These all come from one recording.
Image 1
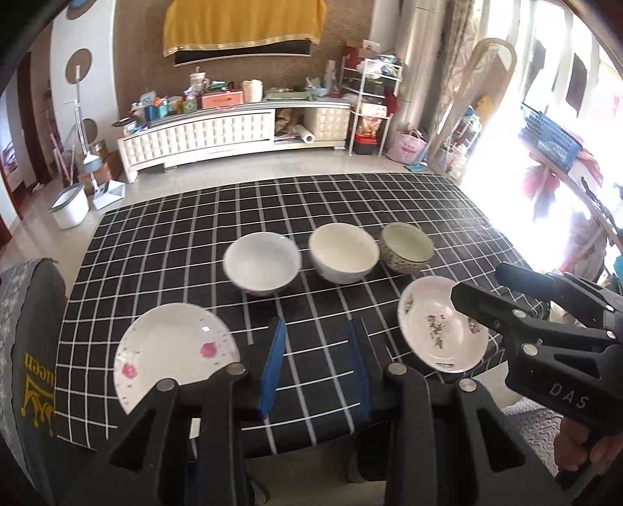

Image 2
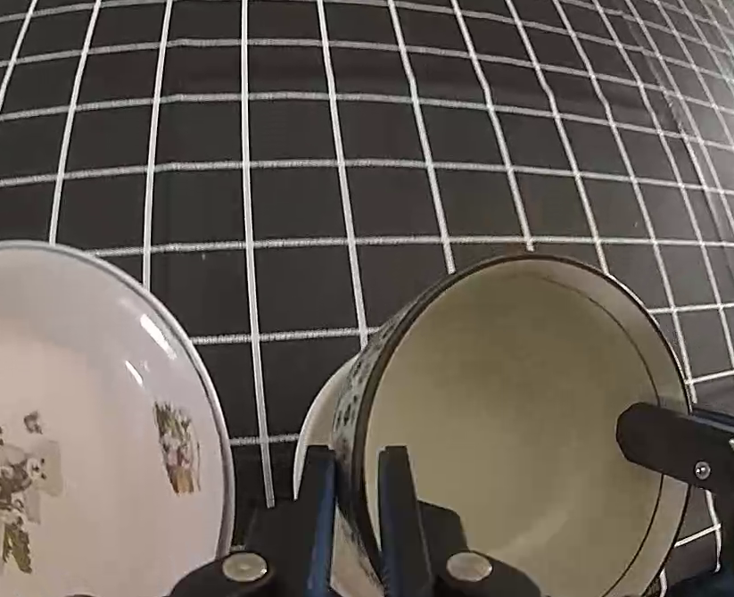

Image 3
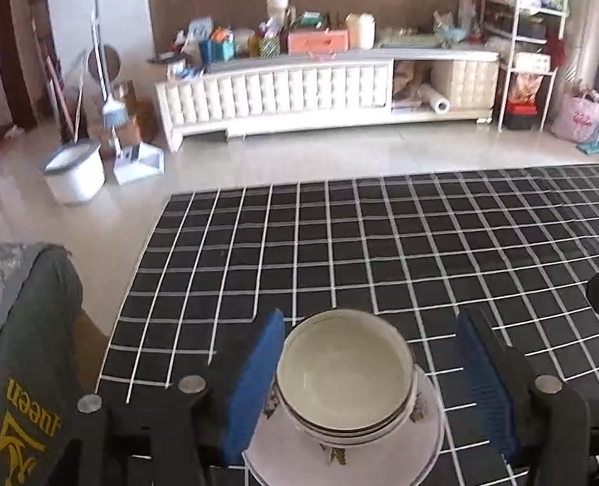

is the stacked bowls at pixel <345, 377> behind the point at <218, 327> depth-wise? No.
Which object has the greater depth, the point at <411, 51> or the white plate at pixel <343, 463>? point at <411, 51>
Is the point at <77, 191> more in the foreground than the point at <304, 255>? No.
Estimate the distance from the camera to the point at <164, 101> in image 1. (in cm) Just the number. 110.9
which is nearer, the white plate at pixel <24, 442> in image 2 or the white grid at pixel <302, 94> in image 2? white plate
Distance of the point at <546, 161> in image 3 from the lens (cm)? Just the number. 151.9
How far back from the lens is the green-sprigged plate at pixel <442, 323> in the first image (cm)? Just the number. 36.7
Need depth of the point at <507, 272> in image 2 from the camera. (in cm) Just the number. 16.4
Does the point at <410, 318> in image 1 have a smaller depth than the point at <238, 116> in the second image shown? No.
